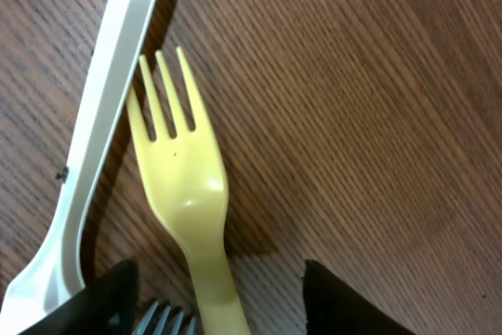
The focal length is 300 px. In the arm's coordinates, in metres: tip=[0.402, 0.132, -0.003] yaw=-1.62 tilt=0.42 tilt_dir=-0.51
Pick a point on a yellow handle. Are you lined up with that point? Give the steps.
Yellow handle: pixel (219, 306)
Spot straight below the gripper: (216, 270)
Offset right in the image ≈ 0.002 m
Offset up in the image ≈ -0.012 m
Image right, in the arm's axes = (cos(yaw), sin(yaw)) = (cos(-1.62), sin(-1.62)) = (-0.049, -0.999)
Image up, in the arm's axes = (-sin(yaw), cos(yaw)) = (0.999, -0.049)
Move = offset right × image right + offset up × image up = 0.002 × (-0.049, -0.999) + (-0.012) × (0.999, -0.049) = (-0.012, -0.001) m
Goal = tip + move = (0.402, 0.132) + (-0.012, -0.001) = (0.390, 0.131) m
Distance to move = √((-0.012)² + (-0.001)²) = 0.012 m
Lined up (within 0.02 m)? 0.012 < 0.02, so yes
